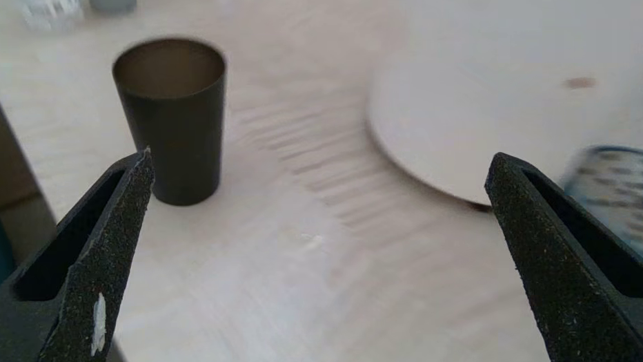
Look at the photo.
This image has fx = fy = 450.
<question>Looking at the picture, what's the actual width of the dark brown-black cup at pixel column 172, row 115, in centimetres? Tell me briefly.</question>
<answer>Close to 6.9 cm.</answer>
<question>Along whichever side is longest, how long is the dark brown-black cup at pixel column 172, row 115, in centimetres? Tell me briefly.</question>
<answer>Looks like 12.8 cm.</answer>
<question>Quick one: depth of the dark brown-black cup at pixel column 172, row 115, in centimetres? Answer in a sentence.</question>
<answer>It's roughly 29.8 cm from the lens.</answer>
